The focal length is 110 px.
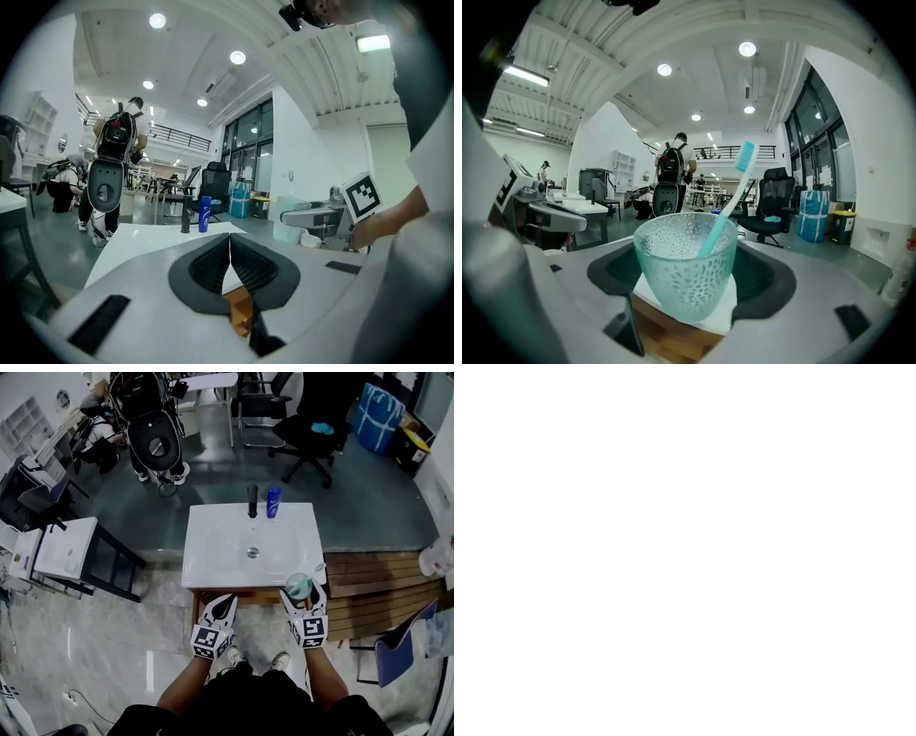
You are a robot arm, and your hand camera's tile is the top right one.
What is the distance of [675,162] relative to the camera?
121.8cm

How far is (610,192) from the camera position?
6.890 feet

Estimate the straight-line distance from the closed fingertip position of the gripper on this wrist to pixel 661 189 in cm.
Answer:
120.4

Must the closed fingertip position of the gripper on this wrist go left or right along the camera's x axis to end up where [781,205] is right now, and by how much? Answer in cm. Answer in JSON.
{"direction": "right", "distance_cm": 114.4}

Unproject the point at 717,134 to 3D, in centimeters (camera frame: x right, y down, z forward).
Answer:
(171.1, -304.3, 581.3)

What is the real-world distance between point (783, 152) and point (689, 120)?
5191 mm

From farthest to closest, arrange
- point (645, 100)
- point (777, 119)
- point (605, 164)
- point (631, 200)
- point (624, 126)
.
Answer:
1. point (645, 100)
2. point (777, 119)
3. point (624, 126)
4. point (605, 164)
5. point (631, 200)

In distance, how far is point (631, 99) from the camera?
432.3 cm

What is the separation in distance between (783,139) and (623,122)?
649.1cm

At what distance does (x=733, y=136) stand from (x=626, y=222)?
20.212 ft

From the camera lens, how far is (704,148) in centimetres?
604.8

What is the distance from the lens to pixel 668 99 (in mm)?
4421

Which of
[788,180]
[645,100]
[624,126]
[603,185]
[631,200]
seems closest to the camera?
[788,180]

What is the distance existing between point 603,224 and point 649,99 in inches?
239.14

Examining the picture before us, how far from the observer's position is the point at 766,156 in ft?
15.434

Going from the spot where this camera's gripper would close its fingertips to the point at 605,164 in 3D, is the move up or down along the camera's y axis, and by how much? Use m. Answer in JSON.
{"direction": "up", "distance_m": 0.680}

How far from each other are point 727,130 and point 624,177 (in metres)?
5.648

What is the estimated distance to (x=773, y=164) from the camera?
4315mm

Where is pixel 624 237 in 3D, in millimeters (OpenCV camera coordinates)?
(-900, 713, 1286)

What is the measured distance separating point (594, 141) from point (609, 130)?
687 millimetres

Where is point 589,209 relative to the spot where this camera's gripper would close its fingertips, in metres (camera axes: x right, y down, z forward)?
(-0.932, 0.169, 0.691)

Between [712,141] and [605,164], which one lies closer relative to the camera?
[605,164]

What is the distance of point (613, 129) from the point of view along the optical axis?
9.249ft

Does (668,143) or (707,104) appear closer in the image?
(668,143)

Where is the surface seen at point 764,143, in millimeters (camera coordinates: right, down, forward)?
(3952, -2204, 4748)

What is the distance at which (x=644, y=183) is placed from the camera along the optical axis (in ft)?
14.127

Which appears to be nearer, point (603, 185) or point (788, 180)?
point (788, 180)
